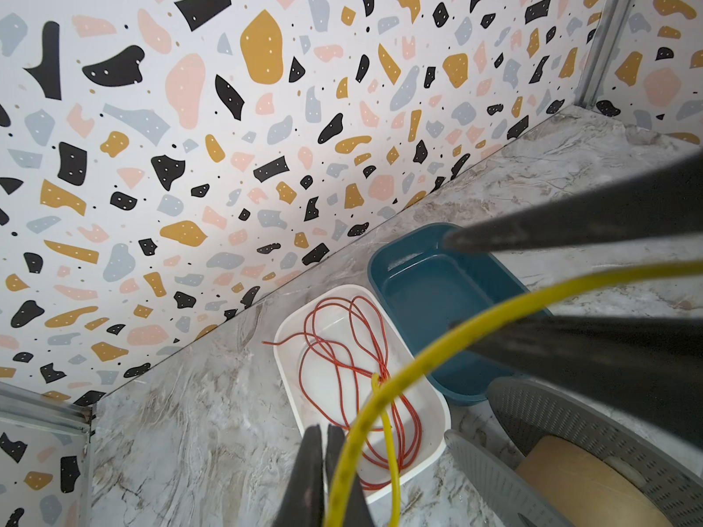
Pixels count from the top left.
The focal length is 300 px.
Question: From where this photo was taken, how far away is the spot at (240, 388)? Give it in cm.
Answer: About 45.9 cm

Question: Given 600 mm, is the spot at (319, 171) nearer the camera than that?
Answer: Yes

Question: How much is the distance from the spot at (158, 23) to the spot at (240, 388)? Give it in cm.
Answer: About 45.0 cm

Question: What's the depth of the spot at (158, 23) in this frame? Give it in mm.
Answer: About 298 mm

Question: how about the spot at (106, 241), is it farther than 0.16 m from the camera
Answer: Yes

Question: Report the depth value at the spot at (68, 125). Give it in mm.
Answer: About 299 mm

